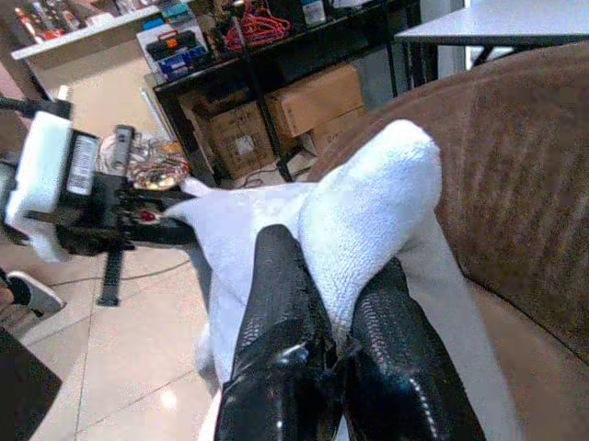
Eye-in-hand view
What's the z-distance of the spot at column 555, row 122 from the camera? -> 49.5 centimetres.
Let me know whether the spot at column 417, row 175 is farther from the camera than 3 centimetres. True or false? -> True.
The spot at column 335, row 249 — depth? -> 6.8 centimetres.
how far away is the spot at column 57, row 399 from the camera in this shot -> 124.3 centimetres.
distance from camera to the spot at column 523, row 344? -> 54.4 centimetres.
